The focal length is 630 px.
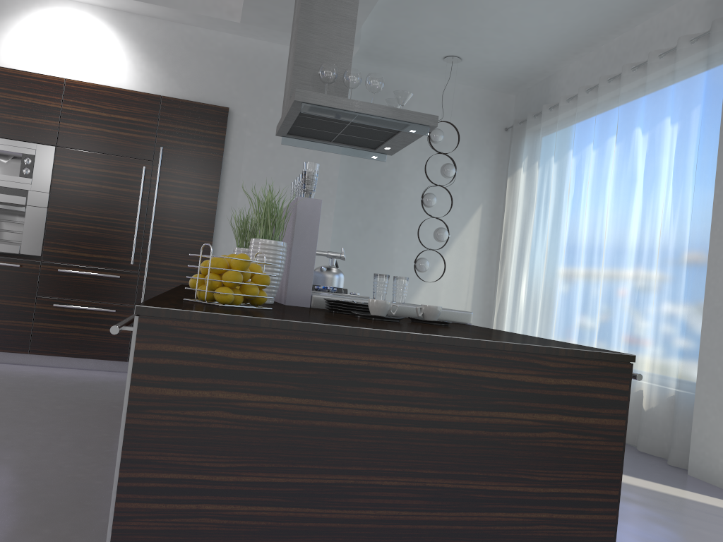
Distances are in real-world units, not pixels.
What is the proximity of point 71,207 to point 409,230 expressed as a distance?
352 centimetres

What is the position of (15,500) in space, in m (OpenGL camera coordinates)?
(-1.32, -0.88, -2.39)

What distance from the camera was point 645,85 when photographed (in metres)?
5.06

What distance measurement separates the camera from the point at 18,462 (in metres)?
2.83

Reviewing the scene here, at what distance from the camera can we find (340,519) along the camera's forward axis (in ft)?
4.85

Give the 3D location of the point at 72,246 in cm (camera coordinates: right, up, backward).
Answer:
(-251, 21, -543)

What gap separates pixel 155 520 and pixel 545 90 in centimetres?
648

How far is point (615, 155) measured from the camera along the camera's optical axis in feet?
17.4

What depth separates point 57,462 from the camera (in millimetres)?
2893

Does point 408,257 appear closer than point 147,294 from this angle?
No

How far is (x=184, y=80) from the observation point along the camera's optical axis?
5728 mm

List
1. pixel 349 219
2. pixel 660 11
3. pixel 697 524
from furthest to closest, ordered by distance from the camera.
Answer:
pixel 349 219, pixel 660 11, pixel 697 524

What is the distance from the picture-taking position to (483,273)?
738cm

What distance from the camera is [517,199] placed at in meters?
7.03

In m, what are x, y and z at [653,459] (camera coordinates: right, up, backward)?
(2.07, -1.34, -4.43)

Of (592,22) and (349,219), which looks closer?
(592,22)

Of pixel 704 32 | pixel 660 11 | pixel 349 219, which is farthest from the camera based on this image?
pixel 349 219

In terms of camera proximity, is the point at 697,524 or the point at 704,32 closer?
the point at 697,524

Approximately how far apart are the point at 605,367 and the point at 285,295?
1333mm

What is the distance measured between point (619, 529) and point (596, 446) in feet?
4.93

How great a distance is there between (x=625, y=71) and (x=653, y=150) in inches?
33.5

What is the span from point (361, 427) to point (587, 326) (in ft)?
14.6

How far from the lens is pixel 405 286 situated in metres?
2.79
